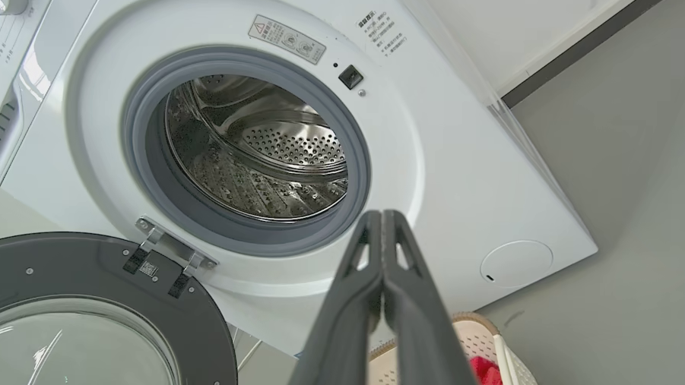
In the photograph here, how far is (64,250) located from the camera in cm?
54.1

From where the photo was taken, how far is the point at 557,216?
520 mm

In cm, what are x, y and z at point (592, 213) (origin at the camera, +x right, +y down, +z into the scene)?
(45.0, 3.7, 63.6)

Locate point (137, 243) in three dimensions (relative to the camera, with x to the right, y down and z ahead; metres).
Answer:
(-0.332, 0.083, 0.630)

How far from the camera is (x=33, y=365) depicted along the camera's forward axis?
485 mm

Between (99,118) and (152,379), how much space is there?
373mm

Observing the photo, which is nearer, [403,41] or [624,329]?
[403,41]

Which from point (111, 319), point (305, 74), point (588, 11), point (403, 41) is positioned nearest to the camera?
point (403, 41)

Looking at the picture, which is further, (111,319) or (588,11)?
(588,11)

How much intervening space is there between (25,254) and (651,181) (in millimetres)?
947

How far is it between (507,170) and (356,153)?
0.202 metres

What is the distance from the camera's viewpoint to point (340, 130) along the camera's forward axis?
49.2 centimetres

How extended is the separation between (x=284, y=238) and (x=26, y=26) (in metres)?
0.428

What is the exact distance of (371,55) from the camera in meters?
0.414

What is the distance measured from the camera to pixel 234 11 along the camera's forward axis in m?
0.421

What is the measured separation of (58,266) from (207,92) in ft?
1.642

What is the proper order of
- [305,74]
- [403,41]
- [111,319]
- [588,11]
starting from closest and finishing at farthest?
[403,41], [305,74], [111,319], [588,11]

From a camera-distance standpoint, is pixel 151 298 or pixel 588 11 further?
pixel 588 11

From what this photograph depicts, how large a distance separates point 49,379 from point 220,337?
22.0 centimetres

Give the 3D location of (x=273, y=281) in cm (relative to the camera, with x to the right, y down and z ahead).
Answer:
(-12.5, 16.0, 68.4)

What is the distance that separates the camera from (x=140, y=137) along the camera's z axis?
0.538 metres

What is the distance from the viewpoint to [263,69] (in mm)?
458

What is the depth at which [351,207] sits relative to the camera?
1.852 feet
